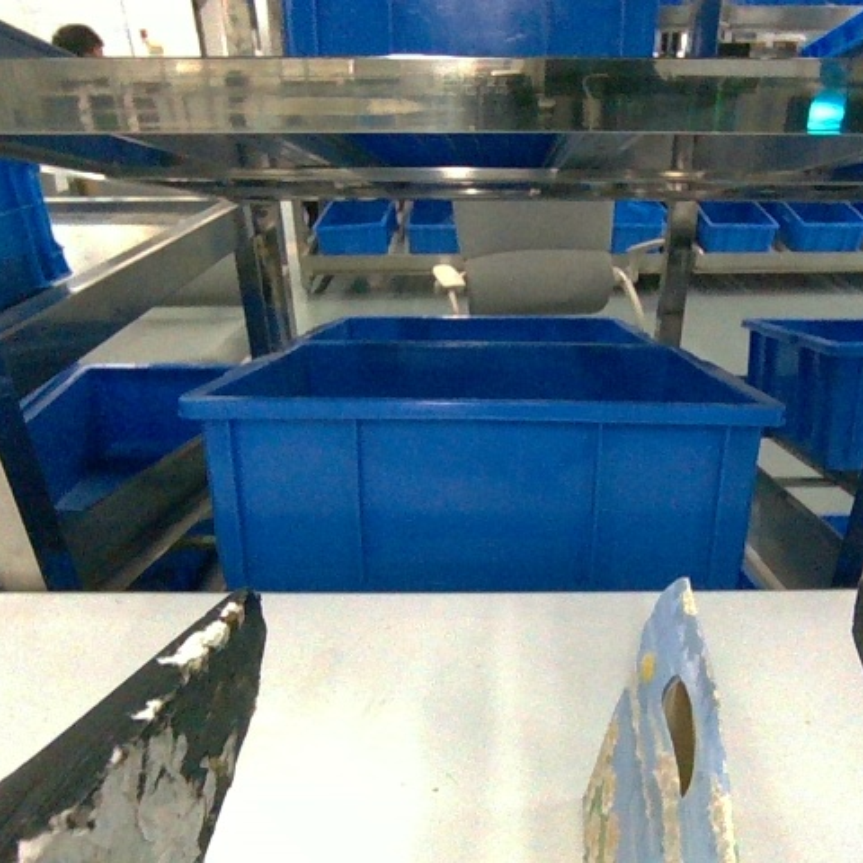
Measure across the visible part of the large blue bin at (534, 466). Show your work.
Actual span ~ 42.9 cm
Edge pixels: (209, 466), (754, 466)
Span in pixels = 754 - 209 = 545 px
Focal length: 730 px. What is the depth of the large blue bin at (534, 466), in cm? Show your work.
Depth = focal length * actual span / span in pixels = 730 * 42.9 / 545 = 57.5 cm
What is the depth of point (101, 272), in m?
0.729
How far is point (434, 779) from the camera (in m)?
0.396
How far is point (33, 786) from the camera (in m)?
0.063
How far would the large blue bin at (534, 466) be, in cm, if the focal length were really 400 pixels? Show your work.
Depth = focal length * actual span / span in pixels = 400 * 42.9 / 545 = 31.5 cm
